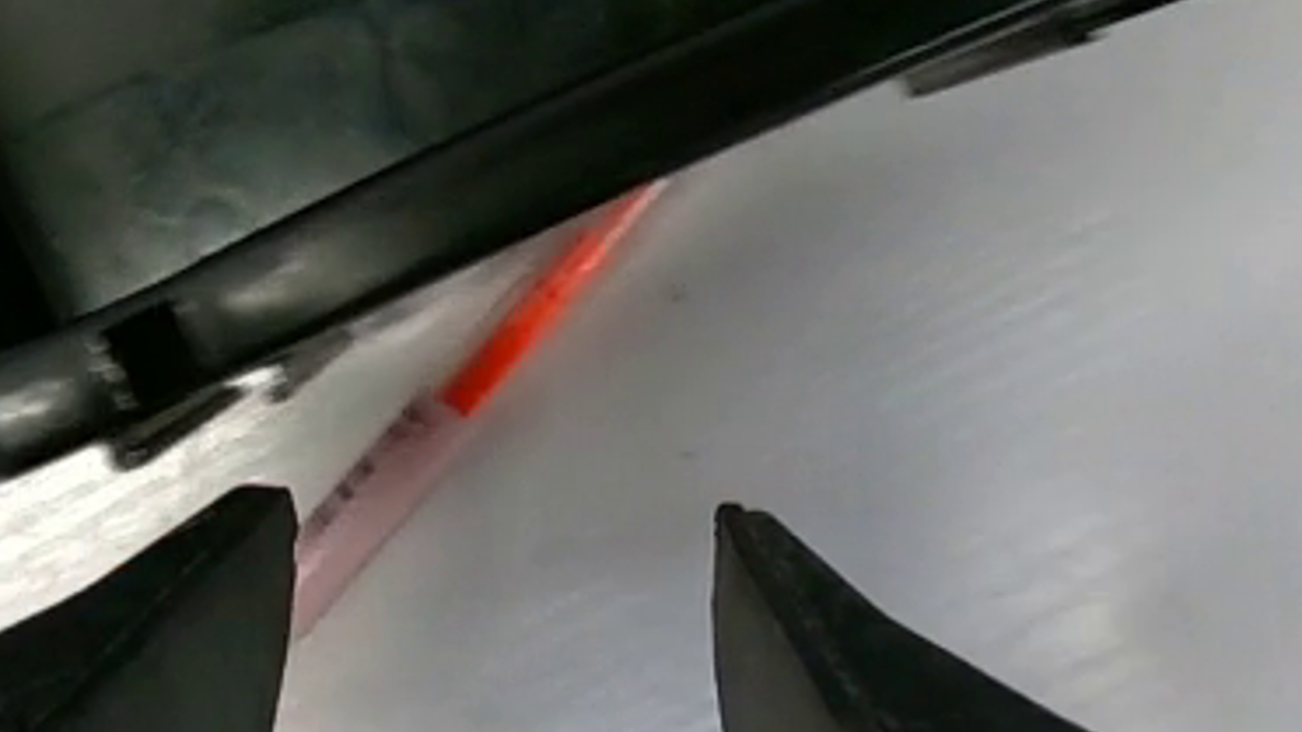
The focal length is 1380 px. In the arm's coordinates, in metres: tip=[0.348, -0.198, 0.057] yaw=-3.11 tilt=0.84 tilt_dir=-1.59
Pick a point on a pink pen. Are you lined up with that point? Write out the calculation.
Pink pen: at (414, 453)
Going straight down, the gripper lands at: (491, 485)
Gap right in the image: about -0.011 m
Gap up in the image: about 0.004 m
Image right, in the arm's axes = (cos(yaw), sin(yaw)) = (cos(-3.11), sin(-3.11)) = (-1.000, -0.032)
Image up, in the arm's axes = (-sin(yaw), cos(yaw)) = (0.032, -1.000)
Move = gap right * image right + gap up * image up = -0.011 * (-1.000, -0.032) + 0.004 * (0.032, -1.000) = (0.011, -0.004) m
Goal = tip + move = (0.348, -0.198) + (0.011, -0.004) = (0.359, -0.202) m
Distance to move = sqrt(0.011^2 + (-0.004)^2) = 0.012 m
Lined up (within 0.02 m)? 0.012 < 0.02, so yes
